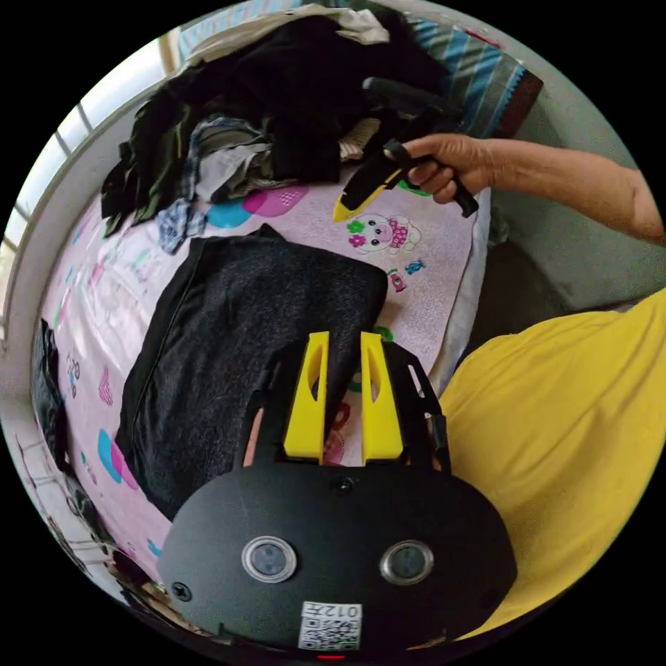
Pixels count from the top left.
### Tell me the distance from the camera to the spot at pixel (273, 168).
290 millimetres

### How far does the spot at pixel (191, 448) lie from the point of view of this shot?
180 millimetres

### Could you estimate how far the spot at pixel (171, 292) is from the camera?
232 millimetres

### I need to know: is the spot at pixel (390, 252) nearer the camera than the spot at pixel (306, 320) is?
no

